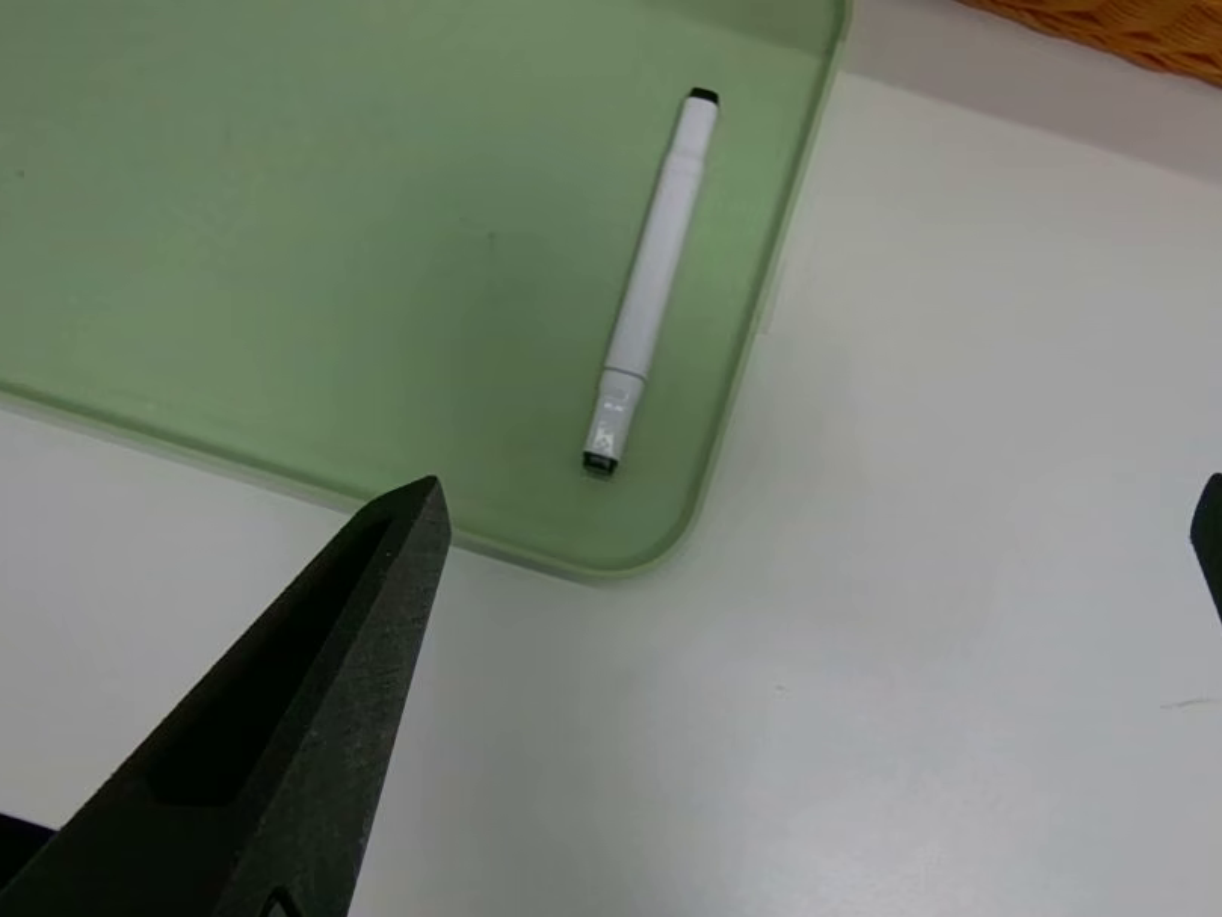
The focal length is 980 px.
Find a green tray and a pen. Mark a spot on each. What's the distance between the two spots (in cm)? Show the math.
Green tray: pixel (245, 224), depth ≈ 37.7 cm
Pen: pixel (668, 221), depth ≈ 36.7 cm
Gap in the image plane ≈ 16.4 cm
Depth gap = 37.7 - 36.7 = 1.0 cm
Distance = sqrt(gap in the image plane^2 + depth gap^2) = sqrt(16.4^2 + 1.0^2) = 16.4 cm
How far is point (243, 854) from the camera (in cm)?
6.7
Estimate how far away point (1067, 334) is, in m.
0.385
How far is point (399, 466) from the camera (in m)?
0.367
